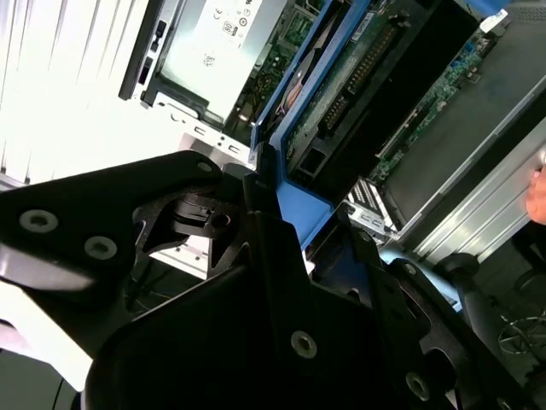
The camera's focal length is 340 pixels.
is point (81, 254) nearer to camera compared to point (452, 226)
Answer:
yep
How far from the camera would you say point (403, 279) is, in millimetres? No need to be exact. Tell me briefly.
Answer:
Point (403, 279) sits about 117 mm away.
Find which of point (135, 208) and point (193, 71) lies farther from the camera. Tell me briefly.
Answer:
Point (193, 71) is further away.
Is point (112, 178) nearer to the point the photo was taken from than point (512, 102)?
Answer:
yep
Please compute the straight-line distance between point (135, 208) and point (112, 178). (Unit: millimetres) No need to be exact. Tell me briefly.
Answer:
11 mm
